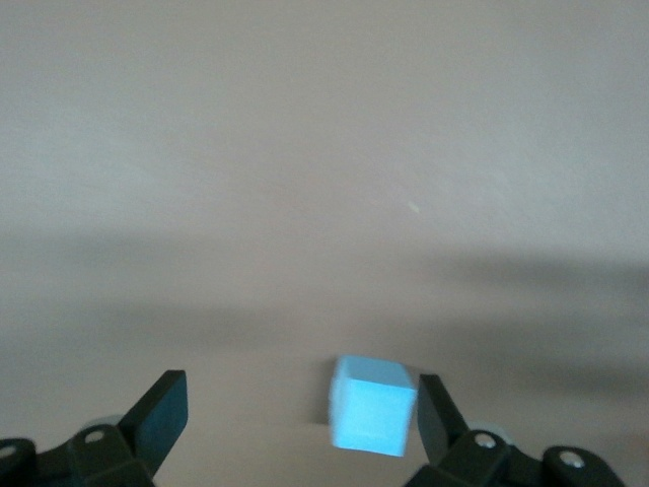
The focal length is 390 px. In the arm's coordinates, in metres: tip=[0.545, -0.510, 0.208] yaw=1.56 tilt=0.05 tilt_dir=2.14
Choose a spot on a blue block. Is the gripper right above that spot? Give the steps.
Blue block: at (372, 405)
Where the gripper would land: (307, 301)
Offset right in the image ≈ 0.052 m
Offset up in the image ≈ -0.079 m
Image right, in the arm's axes = (cos(yaw), sin(yaw)) = (cos(1.56), sin(1.56)) = (0.011, 1.000)
Image up, in the arm's axes = (-sin(yaw), cos(yaw)) = (-1.000, 0.011)
Move = offset right × image right + offset up × image up = 0.052 × (0.011, 1.000) + (-0.079) × (-1.000, 0.011) = (0.080, 0.051) m
Target = tip + move = (0.545, -0.510) + (0.080, 0.051) = (0.625, -0.459) m
Distance to move = √(0.080² + 0.051²) = 0.095 m
Lined up (within 0.02 m)? 0.095 ≥ 0.02, so no
